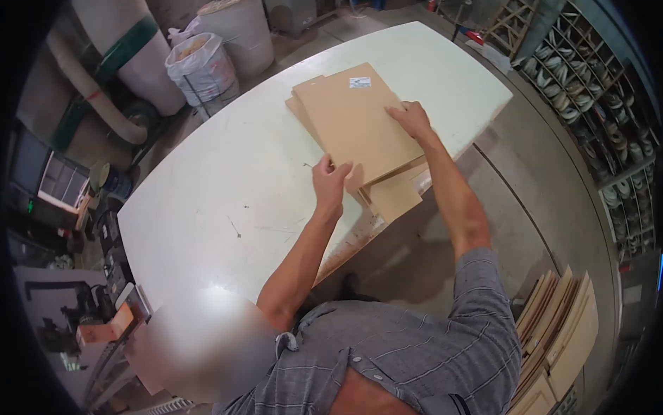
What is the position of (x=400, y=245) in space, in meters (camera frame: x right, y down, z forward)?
(0.505, 0.282, 1.538)

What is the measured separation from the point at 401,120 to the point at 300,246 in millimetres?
361

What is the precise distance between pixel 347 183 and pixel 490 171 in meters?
1.820

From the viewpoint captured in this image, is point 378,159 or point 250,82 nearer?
point 378,159

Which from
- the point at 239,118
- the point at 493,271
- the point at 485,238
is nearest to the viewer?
the point at 493,271

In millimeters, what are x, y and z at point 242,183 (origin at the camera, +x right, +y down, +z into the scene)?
(-290, -75, 666)

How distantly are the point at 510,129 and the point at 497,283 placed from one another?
2347 mm

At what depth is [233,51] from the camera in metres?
1.407

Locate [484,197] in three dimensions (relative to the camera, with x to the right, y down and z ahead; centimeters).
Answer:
(134.7, -7.2, 157.6)

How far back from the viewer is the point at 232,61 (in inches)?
57.16

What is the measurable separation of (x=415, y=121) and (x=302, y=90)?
36.9cm

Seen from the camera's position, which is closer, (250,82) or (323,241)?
(323,241)

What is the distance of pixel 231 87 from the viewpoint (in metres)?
1.611

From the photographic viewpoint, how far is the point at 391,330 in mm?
296

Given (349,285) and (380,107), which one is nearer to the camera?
(380,107)

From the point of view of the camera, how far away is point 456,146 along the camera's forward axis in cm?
69.0

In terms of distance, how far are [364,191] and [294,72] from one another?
2.103 feet

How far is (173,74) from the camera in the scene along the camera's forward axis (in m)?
1.184

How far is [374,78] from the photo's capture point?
54.3 cm

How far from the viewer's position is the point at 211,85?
4.686 ft

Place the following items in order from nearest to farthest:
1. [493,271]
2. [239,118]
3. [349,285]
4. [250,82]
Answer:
1. [493,271]
2. [239,118]
3. [349,285]
4. [250,82]

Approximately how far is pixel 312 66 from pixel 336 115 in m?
0.462

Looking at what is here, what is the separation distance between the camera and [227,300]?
1.901ft
